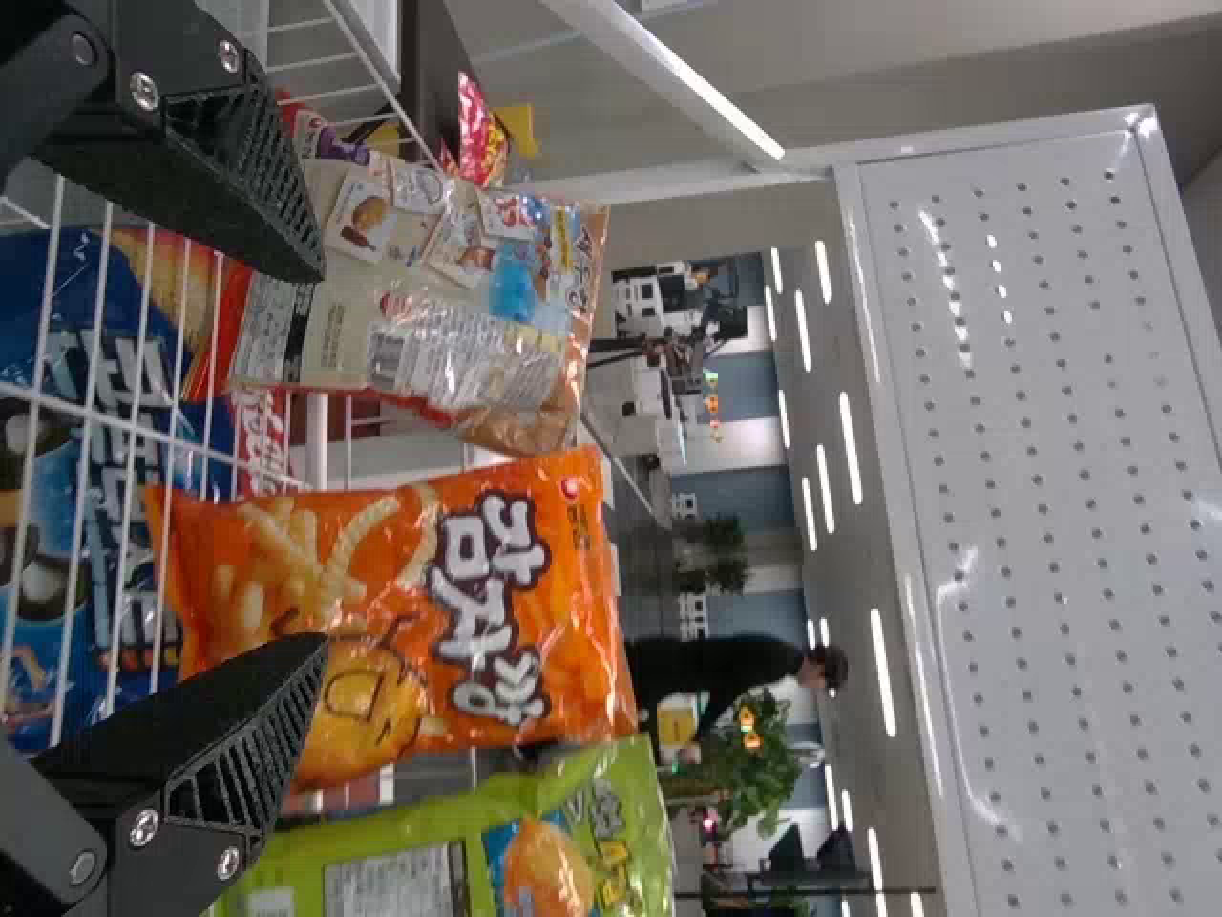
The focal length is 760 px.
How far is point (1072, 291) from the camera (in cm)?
42.5
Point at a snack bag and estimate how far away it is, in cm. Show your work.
Pixel: (461, 591)
Endpoints: (184, 649), (609, 585)
Size in pixels = √((609 − 184)² + (649 − 585)²) = 430 px
Physical size ≈ 20.8 cm
Distance from the camera = focal length × physical size ÷ size in pixels = 760 × 20.8 ÷ 430 = 36.8 cm
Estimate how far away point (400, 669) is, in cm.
34.8
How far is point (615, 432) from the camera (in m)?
7.337
